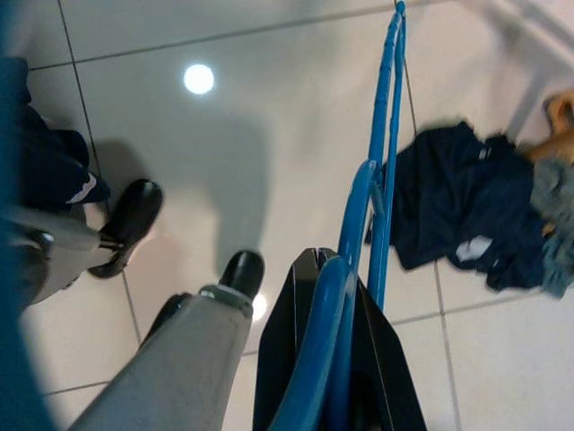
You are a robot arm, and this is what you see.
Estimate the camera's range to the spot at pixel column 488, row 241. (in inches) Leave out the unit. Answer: 24.7
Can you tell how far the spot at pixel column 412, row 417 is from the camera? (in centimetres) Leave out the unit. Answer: 6.3
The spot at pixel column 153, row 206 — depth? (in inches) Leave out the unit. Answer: 24.9
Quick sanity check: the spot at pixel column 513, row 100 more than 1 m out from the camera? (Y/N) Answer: N
